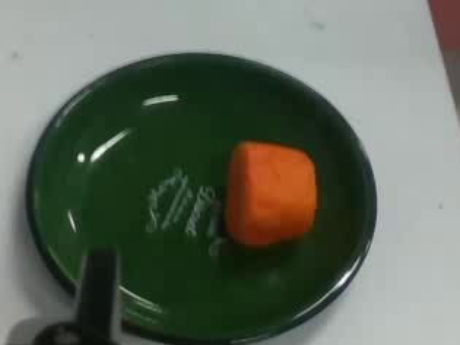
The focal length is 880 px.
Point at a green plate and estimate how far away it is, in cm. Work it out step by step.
Position in the image: (129, 165)
Endpoints: (27, 200), (376, 200)
Size in pixels = 376 - 27 = 349 px
Real size: about 22.0 cm
Distance from the camera = focal length * real size / size in pixels = 880 * 22.0 / 349 = 55.5 cm
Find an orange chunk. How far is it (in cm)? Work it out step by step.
Position in the image: (272, 196)
Endpoints: (272, 145), (272, 243)
Size in pixels = 243 - 145 = 98 px
Real size: about 6.1 cm
Distance from the camera = focal length * real size / size in pixels = 880 * 6.1 / 98 = 54.8 cm
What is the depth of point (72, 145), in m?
0.598
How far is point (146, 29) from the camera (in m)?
0.691
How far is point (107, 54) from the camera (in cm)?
67.4
